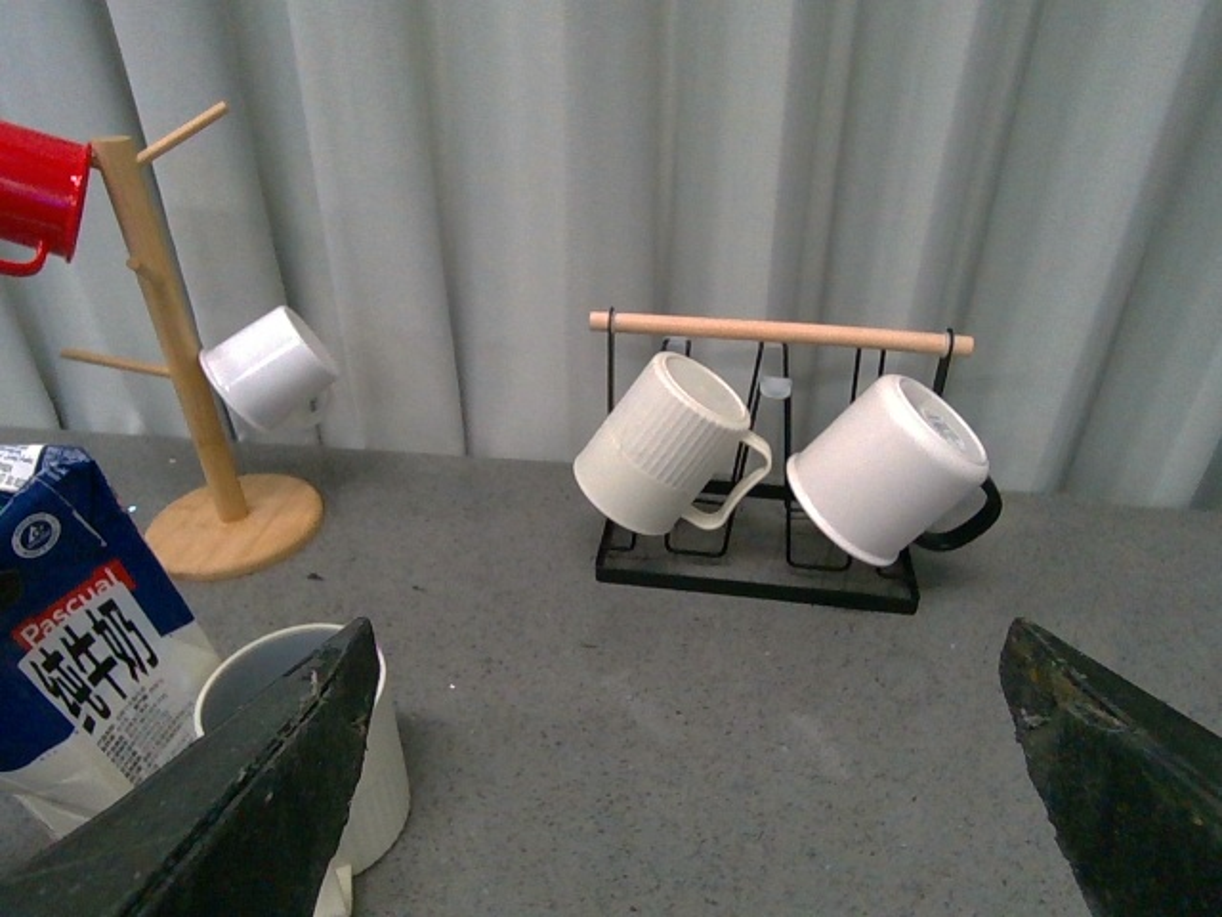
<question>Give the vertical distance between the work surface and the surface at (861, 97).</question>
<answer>29.8 centimeters.</answer>
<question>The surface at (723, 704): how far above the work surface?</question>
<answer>0.0 centimeters.</answer>
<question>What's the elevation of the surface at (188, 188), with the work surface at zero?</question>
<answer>23.5 centimeters.</answer>
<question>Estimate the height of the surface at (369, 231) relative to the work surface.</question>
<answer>20.5 centimeters.</answer>
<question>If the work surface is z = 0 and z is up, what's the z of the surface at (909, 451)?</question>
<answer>13.7 centimeters.</answer>
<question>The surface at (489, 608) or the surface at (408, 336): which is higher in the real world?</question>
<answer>The surface at (408, 336).</answer>
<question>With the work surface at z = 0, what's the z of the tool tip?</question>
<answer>27.9 centimeters.</answer>
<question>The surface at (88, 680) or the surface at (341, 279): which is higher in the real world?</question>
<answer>The surface at (341, 279).</answer>
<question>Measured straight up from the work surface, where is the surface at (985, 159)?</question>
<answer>25.9 centimeters.</answer>
